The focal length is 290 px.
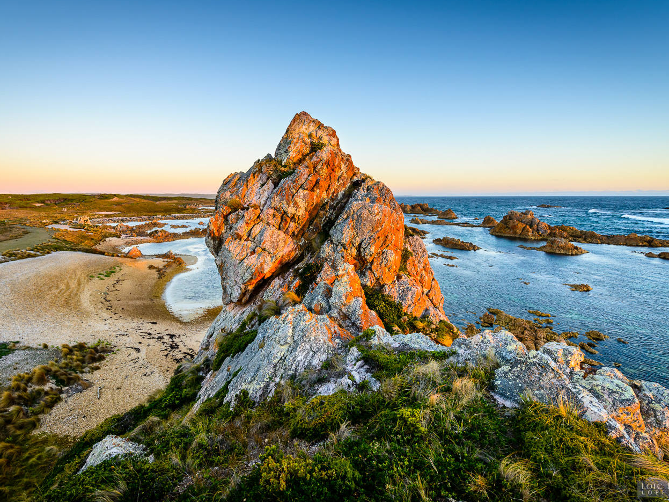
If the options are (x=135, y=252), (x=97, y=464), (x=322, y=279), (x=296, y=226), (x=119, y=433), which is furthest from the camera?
(x=135, y=252)

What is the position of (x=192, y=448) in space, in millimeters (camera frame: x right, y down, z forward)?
(-3283, 4527, 6384)

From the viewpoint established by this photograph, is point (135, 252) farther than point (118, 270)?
Yes

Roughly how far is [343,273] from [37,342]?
24688 mm

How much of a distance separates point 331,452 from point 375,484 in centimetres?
100

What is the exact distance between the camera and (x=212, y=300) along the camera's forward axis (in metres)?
33.2

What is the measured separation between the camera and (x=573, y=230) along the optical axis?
71.8m

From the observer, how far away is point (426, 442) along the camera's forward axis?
18.1ft

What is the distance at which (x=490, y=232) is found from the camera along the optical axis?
263ft

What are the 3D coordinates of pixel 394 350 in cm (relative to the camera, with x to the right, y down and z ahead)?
(203, 349, 1027)

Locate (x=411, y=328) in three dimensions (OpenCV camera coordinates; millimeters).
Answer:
(3906, 4040, 15401)

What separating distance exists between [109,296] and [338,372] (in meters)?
34.6

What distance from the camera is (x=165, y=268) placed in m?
43.7

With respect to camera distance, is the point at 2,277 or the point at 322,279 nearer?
the point at 322,279

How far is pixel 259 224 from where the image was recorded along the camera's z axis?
1722 cm

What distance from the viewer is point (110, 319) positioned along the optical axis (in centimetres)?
2612

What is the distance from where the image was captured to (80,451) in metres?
8.72

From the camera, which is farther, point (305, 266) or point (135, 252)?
point (135, 252)

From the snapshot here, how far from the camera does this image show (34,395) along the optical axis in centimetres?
1502

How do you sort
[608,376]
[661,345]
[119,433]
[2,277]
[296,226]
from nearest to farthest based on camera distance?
[608,376], [119,433], [296,226], [661,345], [2,277]

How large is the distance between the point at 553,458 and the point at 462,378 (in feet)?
7.96

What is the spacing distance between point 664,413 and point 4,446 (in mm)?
22798

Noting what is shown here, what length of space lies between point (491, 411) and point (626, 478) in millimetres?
1999
